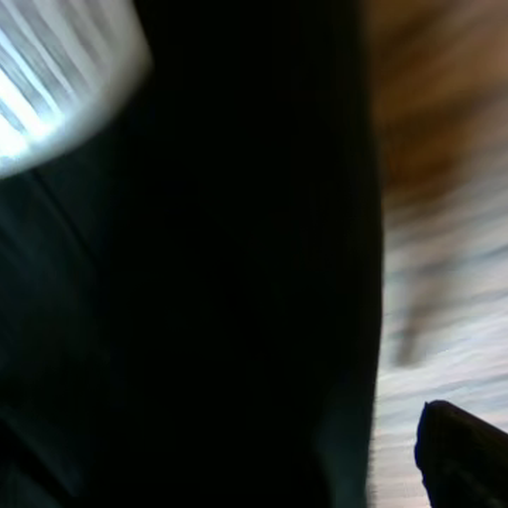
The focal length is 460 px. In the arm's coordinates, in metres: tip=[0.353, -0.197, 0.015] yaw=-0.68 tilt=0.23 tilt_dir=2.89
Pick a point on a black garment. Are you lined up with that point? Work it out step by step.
Black garment: pixel (126, 297)
Where the gripper would land: (210, 370)
Error right in the picture: about -0.019 m
Error up in the picture: about 0.018 m
Picture right, in the arm's axes = (cos(yaw), sin(yaw)) = (cos(-0.68), sin(-0.68)) = (0.778, -0.629)
Picture up, in the arm's axes = (-sin(yaw), cos(yaw)) = (0.629, 0.778)
Move = error right * picture right + error up * picture up = -0.019 * (0.778, -0.629) + 0.018 * (0.629, 0.778) = (-0.003, 0.026) m
Goal = tip + move = (0.353, -0.197) + (-0.003, 0.026) = (0.350, -0.171) m
Distance to move = sqrt((-0.003)^2 + 0.026^2) = 0.026 m
Lined up (within 0.02 m)? 0.026 >= 0.02, so no
